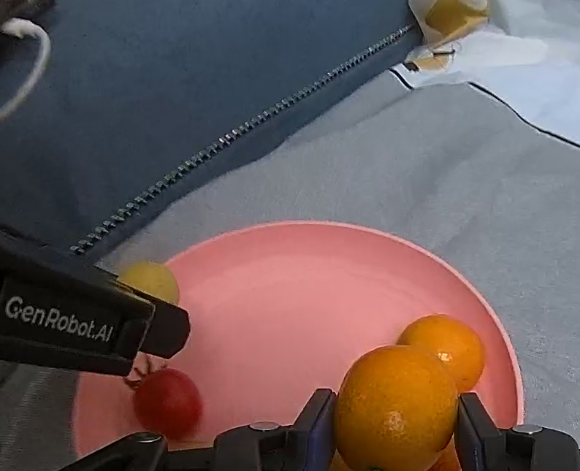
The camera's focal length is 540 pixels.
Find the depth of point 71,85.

approximately 10.3 inches

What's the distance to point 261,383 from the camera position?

approximately 9.7 inches

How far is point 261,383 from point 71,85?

approximately 7.0 inches

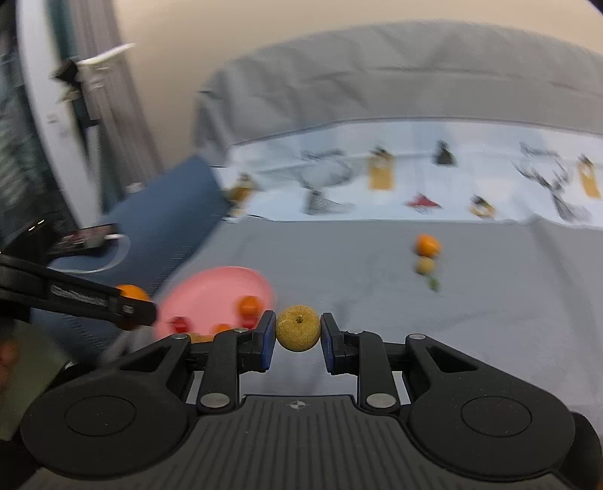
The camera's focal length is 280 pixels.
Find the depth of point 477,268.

approximately 15.3 inches

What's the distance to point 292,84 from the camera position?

approximately 25.0 inches

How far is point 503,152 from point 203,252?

approximately 30.2 inches

